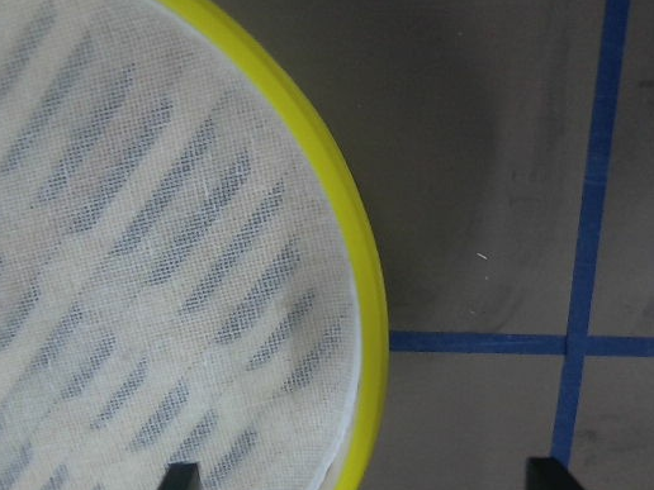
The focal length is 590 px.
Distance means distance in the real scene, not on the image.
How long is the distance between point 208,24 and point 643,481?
11.64 inches

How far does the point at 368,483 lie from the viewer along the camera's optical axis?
292mm

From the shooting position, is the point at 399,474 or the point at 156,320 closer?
the point at 156,320

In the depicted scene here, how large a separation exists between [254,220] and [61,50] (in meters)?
0.070

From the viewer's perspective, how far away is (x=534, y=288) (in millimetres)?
270

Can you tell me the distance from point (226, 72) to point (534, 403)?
217 millimetres

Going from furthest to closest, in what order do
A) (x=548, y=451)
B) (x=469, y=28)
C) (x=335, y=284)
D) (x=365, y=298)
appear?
(x=548, y=451) → (x=469, y=28) → (x=335, y=284) → (x=365, y=298)

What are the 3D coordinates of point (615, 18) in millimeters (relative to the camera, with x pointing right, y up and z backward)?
(120, 94, -245)

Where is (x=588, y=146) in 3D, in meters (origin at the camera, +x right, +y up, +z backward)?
(0.114, 0.043, -0.256)

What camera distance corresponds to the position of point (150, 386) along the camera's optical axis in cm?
18.8

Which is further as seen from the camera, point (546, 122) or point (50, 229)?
point (546, 122)

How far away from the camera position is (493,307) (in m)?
0.272

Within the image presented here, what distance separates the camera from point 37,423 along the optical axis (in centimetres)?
19.2

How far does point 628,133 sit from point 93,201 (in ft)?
0.717

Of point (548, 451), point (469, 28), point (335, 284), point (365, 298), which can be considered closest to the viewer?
point (365, 298)

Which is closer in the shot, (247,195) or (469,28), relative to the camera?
(247,195)

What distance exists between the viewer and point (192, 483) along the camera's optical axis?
0.137 metres

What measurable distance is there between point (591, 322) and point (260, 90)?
0.206 meters

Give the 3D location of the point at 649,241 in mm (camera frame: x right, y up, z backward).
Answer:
(145, 2, -265)

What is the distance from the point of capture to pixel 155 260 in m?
0.179

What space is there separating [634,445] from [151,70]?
0.278m

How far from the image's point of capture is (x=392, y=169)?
0.850ft

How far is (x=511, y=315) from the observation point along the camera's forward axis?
0.896ft
